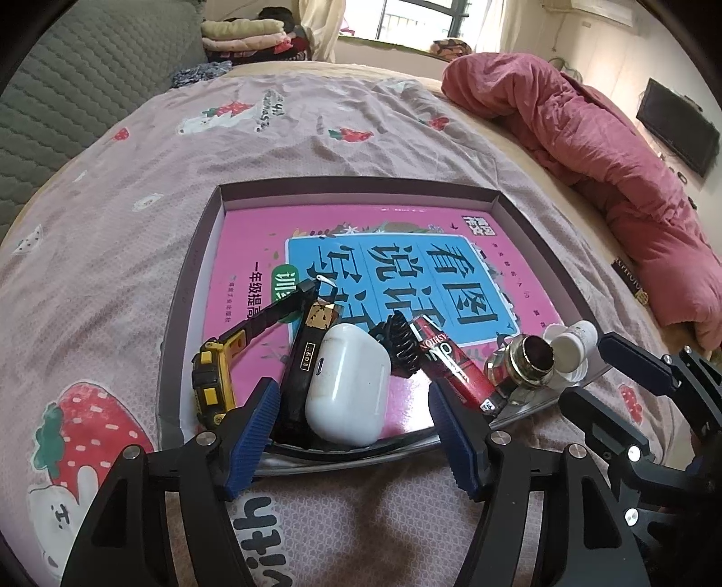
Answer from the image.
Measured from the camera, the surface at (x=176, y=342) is 131 mm away.
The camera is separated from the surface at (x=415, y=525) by 117 mm.
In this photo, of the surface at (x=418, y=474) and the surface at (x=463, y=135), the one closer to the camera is the surface at (x=418, y=474).
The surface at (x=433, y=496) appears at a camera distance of 129 mm.
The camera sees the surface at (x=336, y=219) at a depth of 241 mm.
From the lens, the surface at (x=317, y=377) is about 127 mm away.
